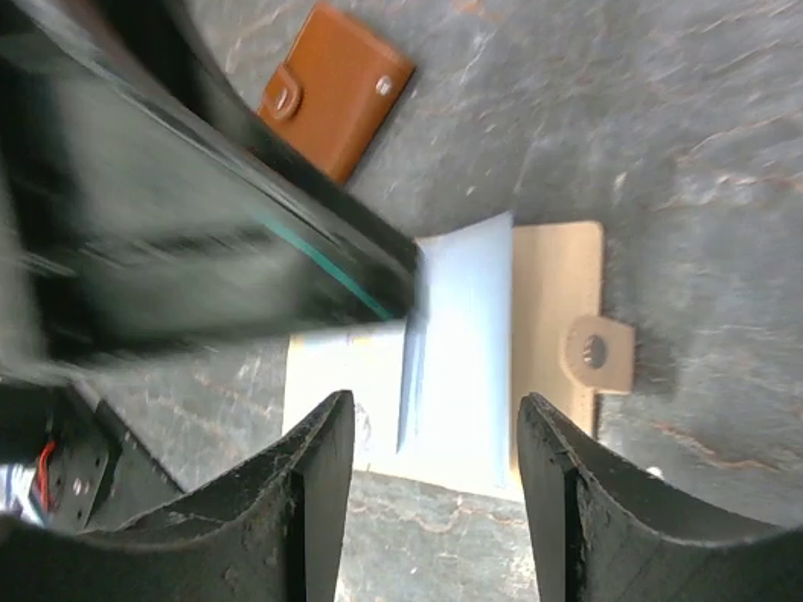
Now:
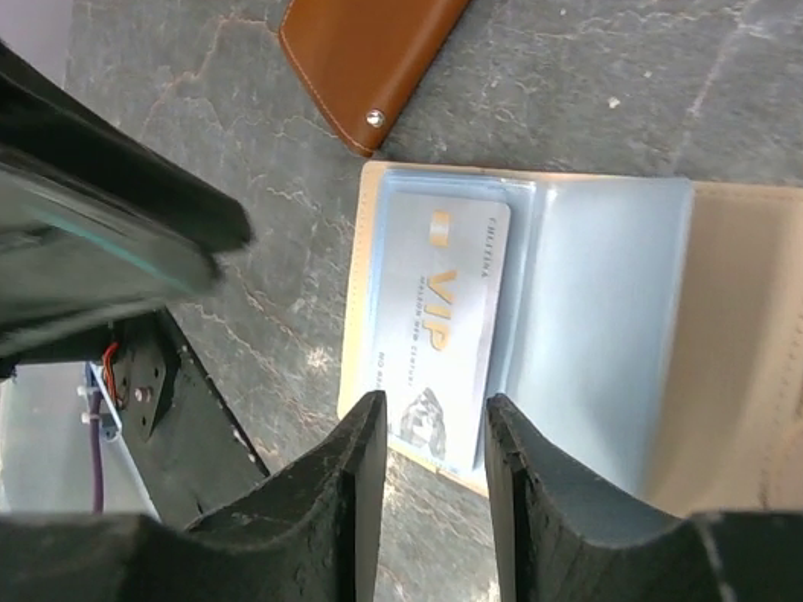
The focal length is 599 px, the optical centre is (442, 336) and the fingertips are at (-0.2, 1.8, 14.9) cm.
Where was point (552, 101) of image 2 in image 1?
[431, 193]
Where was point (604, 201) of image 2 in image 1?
[464, 240]
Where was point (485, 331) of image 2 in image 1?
[400, 347]
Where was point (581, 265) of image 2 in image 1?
[458, 286]
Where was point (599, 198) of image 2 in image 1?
[462, 239]
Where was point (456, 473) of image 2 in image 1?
[382, 465]
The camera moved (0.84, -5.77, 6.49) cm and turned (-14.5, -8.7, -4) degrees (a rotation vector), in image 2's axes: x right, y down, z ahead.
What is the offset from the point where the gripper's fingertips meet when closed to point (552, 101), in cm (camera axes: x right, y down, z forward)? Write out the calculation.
Same point in image 1: (431, 193)
Lens distortion: small
Without the rotation = (431, 193) rotated by (14.5, 8.7, 4) degrees = (543, 19)
Disparity in y = 19 − 101 = -82 px
Pixels from centre = 19 − 336 = -317 px
Depth = (focal length × move down − pixels from centre × move ahead) ÷ disparity = (599 × (-5.77) − (-317) × 6.49) ÷ (-82) = (-3456.23 − (-2057.33)) ÷ (-82) = -1398.9 ÷ (-82) = 17.1 cm
Right of the camera = (x − centre x) × depth ÷ focal length = (552 − 442) × 17.1 ÷ 599 = 3.1 cm
Down from the camera = (y − centre y) × depth ÷ focal length = (101 − 336) × 17.1 ÷ 599 = -6.7 cm
From the fingertips = (right, down, depth) − fingertips = (3.1, -6.7, 17.1) − (-0.2, 1.8, 14.9) = (3.3, -8.5, 2.2) cm
Is that point where the fingertips would close? no
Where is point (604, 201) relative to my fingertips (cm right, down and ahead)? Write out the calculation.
Same point in image 1: (464, 240)
Lens distortion: small
Without the rotation = (464, 240) rotated by (14.5, 8.7, 4) degrees = (575, 76)
Disparity in y = 76 − 201 = -125 px
Pixels from centre = 76 − 336 = -260 px
Depth = (focal length × move down − pixels from centre × move ahead) ÷ disparity = (599 × (-5.77) − (-260) × 6.49) ÷ (-125) = (-3456.23 − (-1687.4)) ÷ (-125) = -1768.83 ÷ (-125) = 14.2 cm
Right of the camera = (x − centre x) × depth ÷ focal length = (604 − 442) × 14.2 ÷ 599 = 3.8 cm
Down from the camera = (y − centre y) × depth ÷ focal length = (201 − 336) × 14.2 ÷ 599 = -3.2 cm
From the fingertips = (right, down, depth) − fingertips = (3.8, -3.2, 14.2) − (-0.2, 1.8, 14.9) = (4.0, -5.0, -0.7) cm
Is that point where the fingertips would close? no
